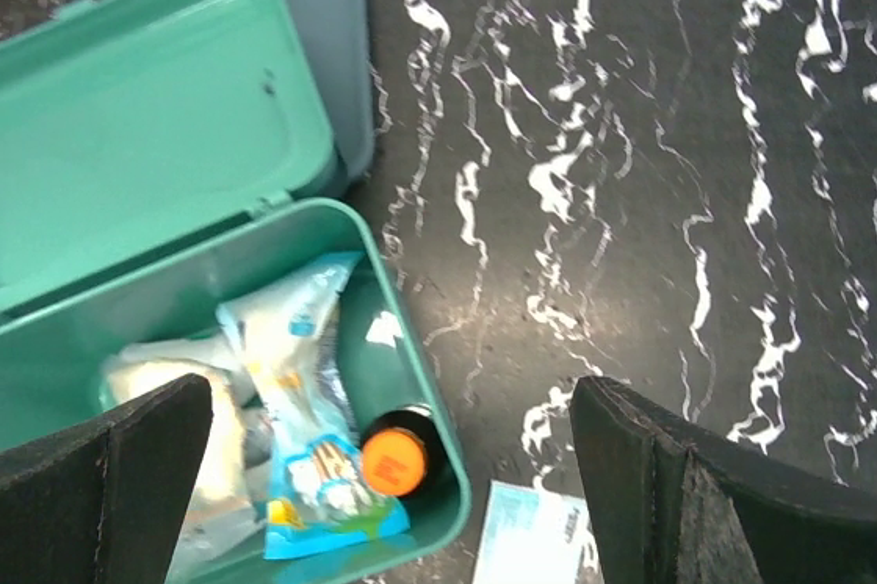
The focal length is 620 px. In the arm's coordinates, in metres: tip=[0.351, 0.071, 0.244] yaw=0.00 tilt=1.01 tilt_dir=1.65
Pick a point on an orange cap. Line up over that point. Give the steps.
Orange cap: pixel (393, 451)
Spot straight below the gripper: (429, 389)
Offset right in the picture ≈ -0.018 m
Offset up in the picture ≈ -0.027 m
Picture right, in the arm's axes = (cos(yaw), sin(yaw)) = (cos(0.00), sin(0.00)) = (1.000, 0.000)
Picture up, in the arm's axes = (-sin(yaw), cos(yaw)) = (0.000, 1.000)
Move = offset right × picture right + offset up × picture up = -0.018 × (1.000, 0.000) + (-0.027) × (0.000, 1.000) = (-0.018, -0.027) m
New position = tip + move = (0.351, 0.071) + (-0.018, -0.027) = (0.333, 0.044) m
Distance to move = √((-0.018)² + (-0.027)²) = 0.032 m
Lined up to begin with (within 0.02 m)? 0.032 ≥ 0.02, so no
